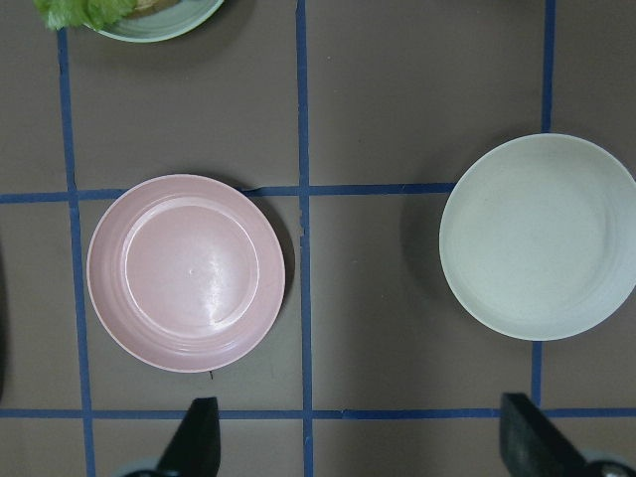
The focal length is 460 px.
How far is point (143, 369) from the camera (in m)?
0.502
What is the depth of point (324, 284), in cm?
48.5
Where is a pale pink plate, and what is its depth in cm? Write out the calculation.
Pixel: (186, 267)
Endpoints: (114, 202), (256, 344)
Size in the image = sqrt((256 - 114)^2 + (344 - 202)^2) = 201 px
Actual size ≈ 20.3 cm
Depth = focal length * actual size / size in the image = 460 * 20.3 / 201 = 46.5 cm
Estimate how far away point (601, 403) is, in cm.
48.8
